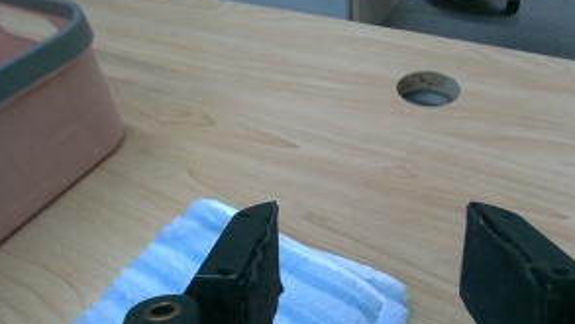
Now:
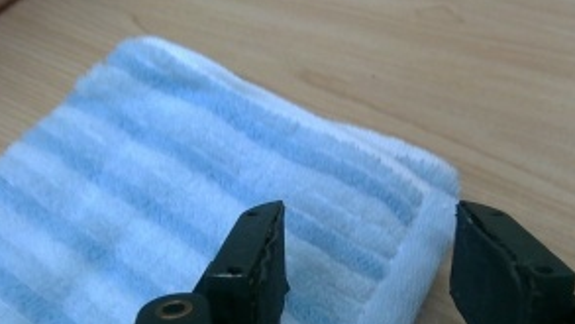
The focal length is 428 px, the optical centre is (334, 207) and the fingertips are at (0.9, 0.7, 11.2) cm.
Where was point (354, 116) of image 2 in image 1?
[341, 246]
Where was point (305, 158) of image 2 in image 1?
[310, 280]
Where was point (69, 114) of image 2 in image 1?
[161, 250]
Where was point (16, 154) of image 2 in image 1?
[129, 276]
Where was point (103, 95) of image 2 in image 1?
[182, 237]
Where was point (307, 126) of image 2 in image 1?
[312, 259]
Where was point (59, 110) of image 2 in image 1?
[153, 246]
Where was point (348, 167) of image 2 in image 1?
[337, 287]
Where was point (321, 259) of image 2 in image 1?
out of view
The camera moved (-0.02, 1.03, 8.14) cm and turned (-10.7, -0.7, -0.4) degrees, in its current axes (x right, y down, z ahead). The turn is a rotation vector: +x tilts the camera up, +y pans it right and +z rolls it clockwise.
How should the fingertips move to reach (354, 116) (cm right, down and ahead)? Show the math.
Same point in image 1: (341, 246)
Lens distortion: small
With the camera's turn undone = (341, 246) rotated by (10.7, 0.7, 0.4) degrees = (346, 166)
Parallax in y = 166 - 116 = 50 px
Pixels from centre = 166 - 207 = -41 px
Depth = (focal length · move down - pixels from centre · move ahead) / parallax = (428 · 1.03 - (-41) · 8.14) / 50 = (440.84 - (-333.74)) / 50 = 774.58 / 50 = 15.5 cm
Right of the camera = (x - centre x) · depth / focal length = (354 - 334) · 15.5 / 428 = 0.7 cm
Down from the camera = (y - centre y) · depth / focal length = (116 - 207) · 15.5 / 428 = -3.3 cm
From the fingertips = (right, down, depth) - fingertips = (0.7, -3.3, 15.5) - (0.9, 0.7, 11.2) = (-0.2, -4.0, 4.3) cm
If I closed now, would that point be between the fingertips? no
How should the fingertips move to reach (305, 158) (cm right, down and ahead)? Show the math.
Same point in image 1: (310, 280)
Lens distortion: small
With the camera's turn undone = (310, 280) rotated by (10.7, 0.7, 0.4) degrees = (315, 199)
Parallax in y = 199 - 158 = 41 px
Pixels from centre = 199 - 207 = -8 px
Depth = (focal length · move down - pixels from centre · move ahead) / parallax = (428 · 1.03 - (-8) · 8.14) / 41 = (440.84 - (-65.12)) / 41 = 505.96 / 41 = 12.3 cm
Right of the camera = (x - centre x) · depth / focal length = (305 - 334) · 12.3 / 428 = -0.8 cm
Down from the camera = (y - centre y) · depth / focal length = (158 - 207) · 12.3 / 428 = -1.4 cm
From the fingertips = (right, down, depth) - fingertips = (-0.8, -1.4, 12.3) - (0.9, 0.7, 11.2) = (-1.7, -2.1, 1.1) cm
If I closed now, would that point be between the fingertips? no
